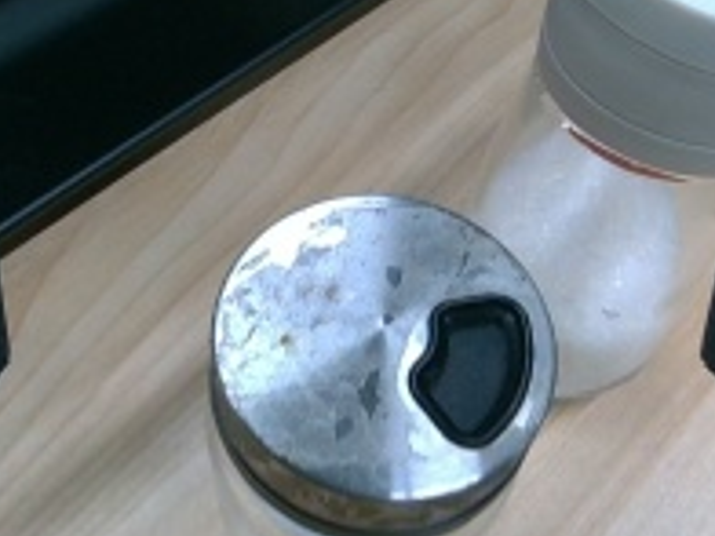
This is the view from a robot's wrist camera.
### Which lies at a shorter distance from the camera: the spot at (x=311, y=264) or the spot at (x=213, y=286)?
The spot at (x=311, y=264)

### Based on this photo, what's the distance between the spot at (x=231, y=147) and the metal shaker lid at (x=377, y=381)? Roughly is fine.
162 mm

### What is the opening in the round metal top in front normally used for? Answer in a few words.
Pouring or shaking out the contents

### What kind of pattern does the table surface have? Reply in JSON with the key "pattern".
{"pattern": "wood grain"}

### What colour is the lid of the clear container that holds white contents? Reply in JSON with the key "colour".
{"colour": "grey"}

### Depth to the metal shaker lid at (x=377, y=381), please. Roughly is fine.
112 mm

